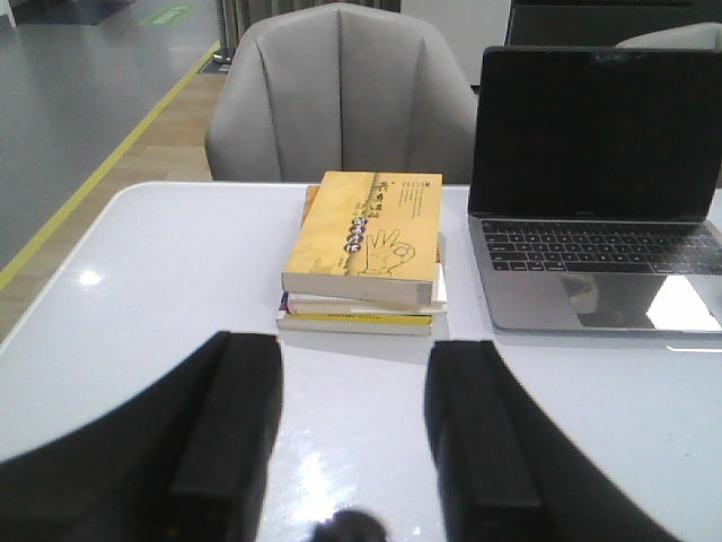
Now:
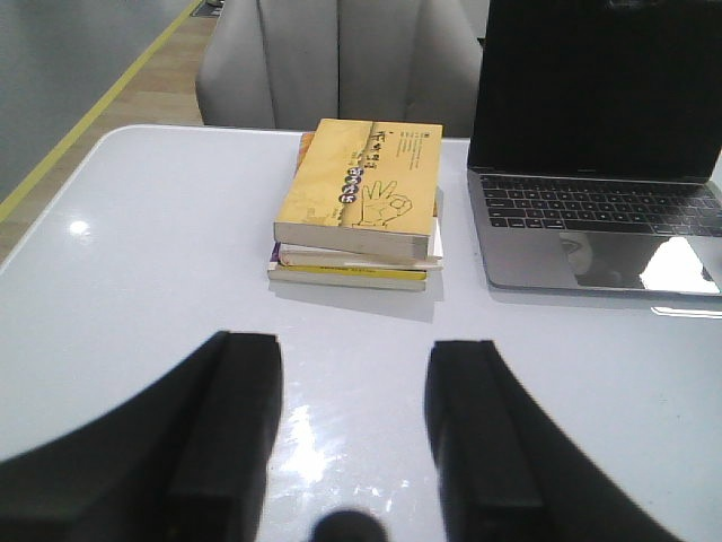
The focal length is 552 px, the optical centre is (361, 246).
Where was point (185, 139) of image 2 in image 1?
[196, 194]
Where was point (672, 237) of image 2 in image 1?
[673, 276]
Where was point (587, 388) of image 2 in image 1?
[594, 430]
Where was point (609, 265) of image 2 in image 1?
[611, 306]
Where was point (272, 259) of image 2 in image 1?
[281, 308]
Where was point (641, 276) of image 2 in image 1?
[644, 315]
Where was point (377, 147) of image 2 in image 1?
[380, 197]
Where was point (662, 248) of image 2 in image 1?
[663, 287]
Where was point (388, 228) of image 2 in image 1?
[393, 275]
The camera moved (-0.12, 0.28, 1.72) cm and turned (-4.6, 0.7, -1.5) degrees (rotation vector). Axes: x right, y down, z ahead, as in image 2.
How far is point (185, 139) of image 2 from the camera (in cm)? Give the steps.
Match in image 1: (196, 194)
Lens distortion: small
With the camera's turn undone = (196, 194) rotated by (4.6, -0.7, 1.5) degrees = (189, 144)
Parallax in y = 144 - 139 = 5 px, too small to triangulate
Estimated depth ≈ 73.7 cm
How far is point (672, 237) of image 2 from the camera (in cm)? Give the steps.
Match in image 1: (673, 276)
Lens distortion: small
With the camera's turn undone = (673, 276) rotated by (4.6, -0.7, 1.5) degrees = (663, 240)
Parallax in x = 663 - 672 = -9 px, too small to triangulate
Estimated depth ≈ 59.7 cm
